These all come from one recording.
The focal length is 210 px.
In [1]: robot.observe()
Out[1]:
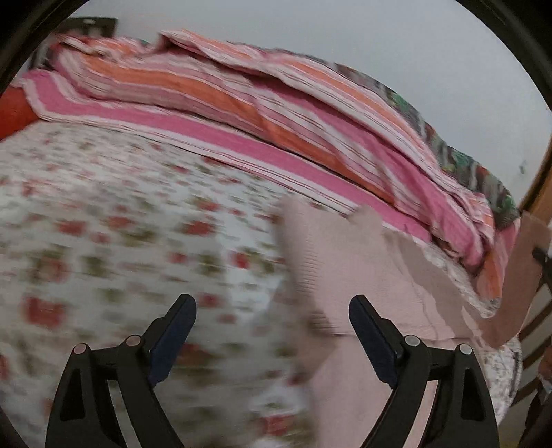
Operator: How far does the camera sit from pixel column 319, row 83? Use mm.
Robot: 295 millimeters
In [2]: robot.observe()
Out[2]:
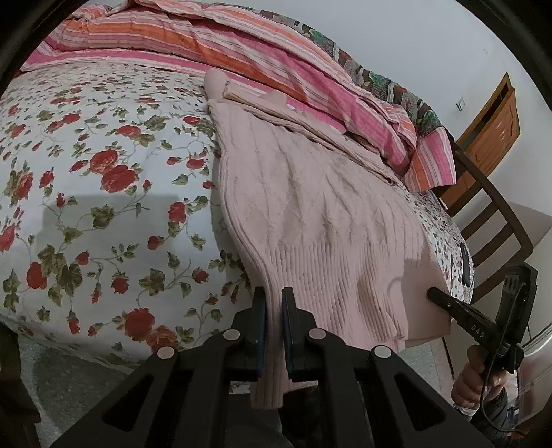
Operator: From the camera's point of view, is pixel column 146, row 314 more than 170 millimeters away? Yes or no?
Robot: no
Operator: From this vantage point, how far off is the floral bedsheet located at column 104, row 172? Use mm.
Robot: 100 millimeters
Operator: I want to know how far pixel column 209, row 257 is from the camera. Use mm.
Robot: 130 millimeters
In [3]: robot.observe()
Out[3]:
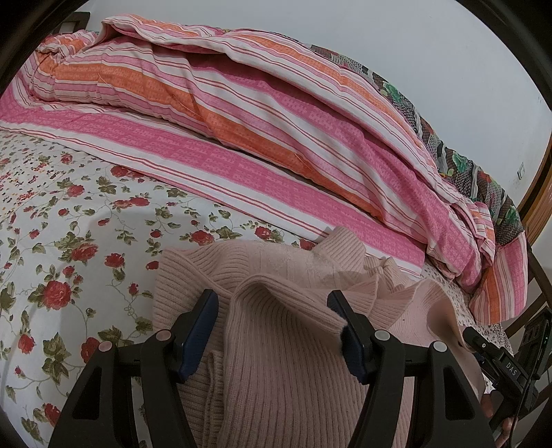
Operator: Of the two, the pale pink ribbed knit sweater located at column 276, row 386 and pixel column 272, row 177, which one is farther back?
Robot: pixel column 272, row 177
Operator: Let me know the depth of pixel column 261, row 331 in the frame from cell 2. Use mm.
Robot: 80 millimeters
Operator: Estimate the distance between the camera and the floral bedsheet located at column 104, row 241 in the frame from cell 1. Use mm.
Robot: 126 millimeters
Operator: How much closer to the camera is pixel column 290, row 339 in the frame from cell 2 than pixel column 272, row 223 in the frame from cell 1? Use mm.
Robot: 158 millimeters
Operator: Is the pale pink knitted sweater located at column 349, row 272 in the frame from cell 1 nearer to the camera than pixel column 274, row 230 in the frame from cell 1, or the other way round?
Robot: the pale pink knitted sweater located at column 349, row 272 in the frame from cell 1
